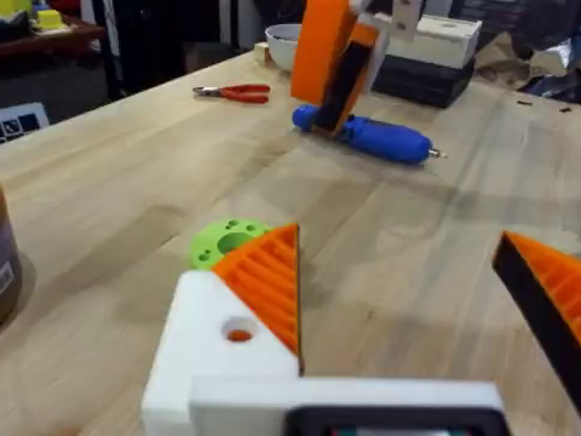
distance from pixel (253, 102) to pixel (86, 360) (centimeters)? 52.9 cm
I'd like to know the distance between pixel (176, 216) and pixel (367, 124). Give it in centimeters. 29.1 cm
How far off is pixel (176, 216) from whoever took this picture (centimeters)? 48.0 cm
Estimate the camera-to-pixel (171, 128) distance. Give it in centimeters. 65.7 cm
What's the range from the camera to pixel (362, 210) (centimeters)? 50.8 cm
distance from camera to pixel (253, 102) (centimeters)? 75.3 cm
